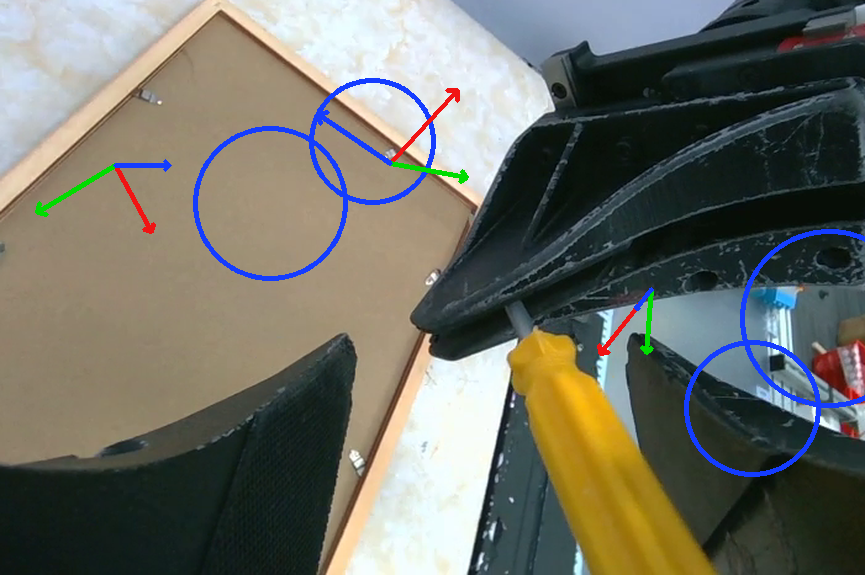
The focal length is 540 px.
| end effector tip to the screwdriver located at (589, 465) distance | 6 cm. |
